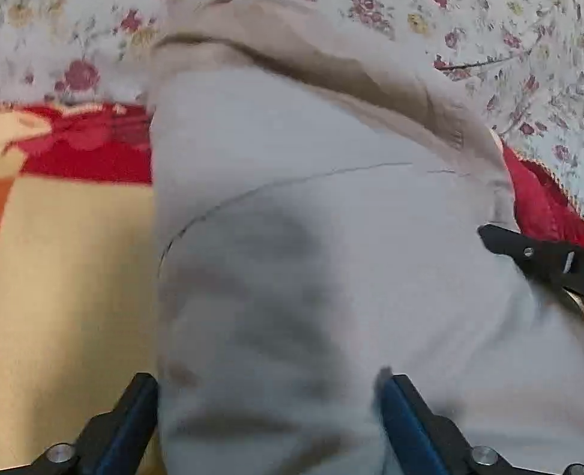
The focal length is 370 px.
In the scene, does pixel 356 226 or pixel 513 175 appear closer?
pixel 356 226

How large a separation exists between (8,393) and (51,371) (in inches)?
0.80

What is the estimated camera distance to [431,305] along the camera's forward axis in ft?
0.443

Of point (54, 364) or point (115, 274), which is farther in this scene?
point (115, 274)

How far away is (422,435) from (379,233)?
7.8 centimetres

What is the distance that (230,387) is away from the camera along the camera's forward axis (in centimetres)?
9.4

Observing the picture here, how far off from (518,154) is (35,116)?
1.548 ft

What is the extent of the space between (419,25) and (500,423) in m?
0.322

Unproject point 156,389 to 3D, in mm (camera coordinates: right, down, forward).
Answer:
(-40, 44, 98)

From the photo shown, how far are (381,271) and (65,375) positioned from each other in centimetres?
12.5

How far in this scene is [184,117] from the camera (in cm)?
15.2

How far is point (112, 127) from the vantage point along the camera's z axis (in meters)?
0.227

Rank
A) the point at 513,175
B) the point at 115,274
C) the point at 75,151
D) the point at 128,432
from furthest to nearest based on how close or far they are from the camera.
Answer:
the point at 513,175 > the point at 75,151 > the point at 115,274 > the point at 128,432

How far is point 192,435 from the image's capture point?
0.292 ft

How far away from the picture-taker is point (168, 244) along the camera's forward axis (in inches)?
4.84

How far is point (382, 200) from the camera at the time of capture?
0.150 meters

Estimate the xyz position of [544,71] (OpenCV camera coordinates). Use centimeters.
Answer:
(33.2, -23.3, 37.2)

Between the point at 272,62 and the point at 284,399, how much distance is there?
0.521 feet

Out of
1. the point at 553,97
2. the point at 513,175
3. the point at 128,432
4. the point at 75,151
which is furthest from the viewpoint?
the point at 553,97

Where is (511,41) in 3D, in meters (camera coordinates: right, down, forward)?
(0.255, -0.238, 0.332)

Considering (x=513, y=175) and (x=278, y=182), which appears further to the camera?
(x=513, y=175)

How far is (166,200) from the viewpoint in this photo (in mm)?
132

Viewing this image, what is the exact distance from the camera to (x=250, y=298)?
4.31 inches
